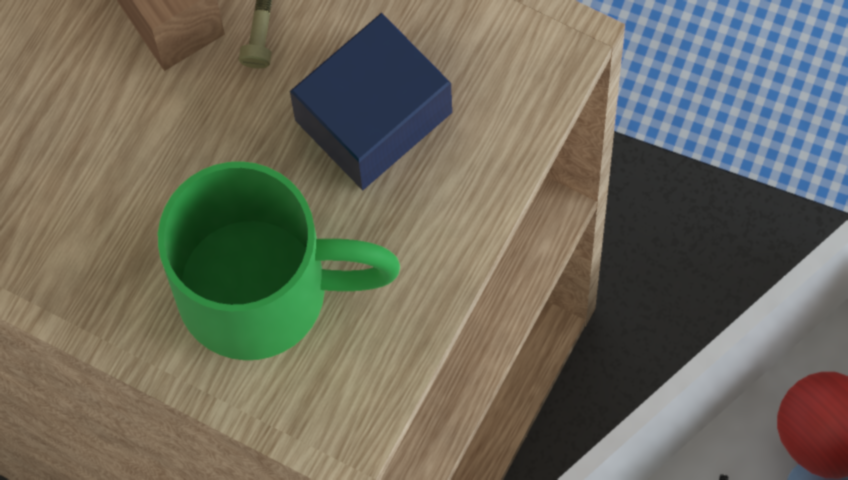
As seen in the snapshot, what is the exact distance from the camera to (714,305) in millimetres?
1944

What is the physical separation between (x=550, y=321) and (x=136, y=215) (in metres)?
0.517

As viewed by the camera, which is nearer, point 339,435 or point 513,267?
point 339,435

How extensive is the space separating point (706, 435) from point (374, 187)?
0.513 m

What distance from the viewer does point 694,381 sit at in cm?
175.7

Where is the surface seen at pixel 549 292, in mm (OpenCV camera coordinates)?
(69, 29, 1698)

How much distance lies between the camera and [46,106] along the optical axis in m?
1.481

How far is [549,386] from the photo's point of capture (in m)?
1.917

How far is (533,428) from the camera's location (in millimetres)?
1923

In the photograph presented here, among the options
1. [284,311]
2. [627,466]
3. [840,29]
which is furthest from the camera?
[840,29]

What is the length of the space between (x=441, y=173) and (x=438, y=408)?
240 mm

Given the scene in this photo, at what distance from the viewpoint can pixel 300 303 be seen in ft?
4.583

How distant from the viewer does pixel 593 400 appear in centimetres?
192.8

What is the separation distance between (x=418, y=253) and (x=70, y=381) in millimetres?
187

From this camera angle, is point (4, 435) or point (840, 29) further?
point (840, 29)

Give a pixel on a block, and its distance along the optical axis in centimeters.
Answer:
[372, 101], 143.3 centimeters

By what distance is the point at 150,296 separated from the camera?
1.451 metres

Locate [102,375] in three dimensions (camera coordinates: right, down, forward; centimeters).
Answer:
(-15.0, 6.3, 145.0)
